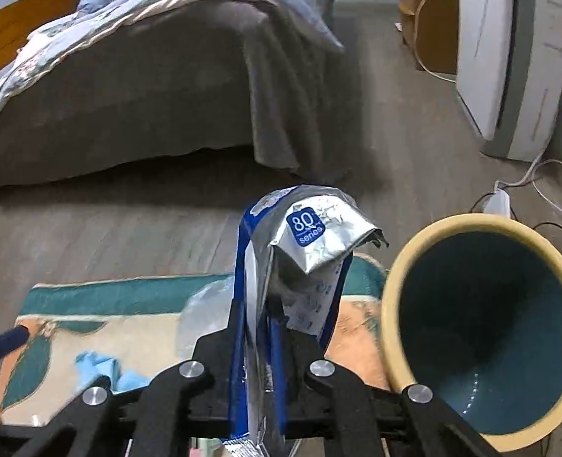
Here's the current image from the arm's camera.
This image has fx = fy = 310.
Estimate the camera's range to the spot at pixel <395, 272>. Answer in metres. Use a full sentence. Seen from the camera, the spot at pixel <395, 272> lies at a depth of 0.285 m.
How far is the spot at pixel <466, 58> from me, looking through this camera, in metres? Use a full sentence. Seen from the camera, the spot at pixel <466, 58> lies at a depth of 0.791 m.
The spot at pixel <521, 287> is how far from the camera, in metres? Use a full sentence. The spot at pixel <521, 287> sits 0.313 m from the camera.
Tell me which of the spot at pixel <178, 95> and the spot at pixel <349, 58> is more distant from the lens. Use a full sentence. Between the spot at pixel <178, 95> and the spot at pixel <349, 58>, the one lying at greater depth is the spot at pixel <349, 58>.
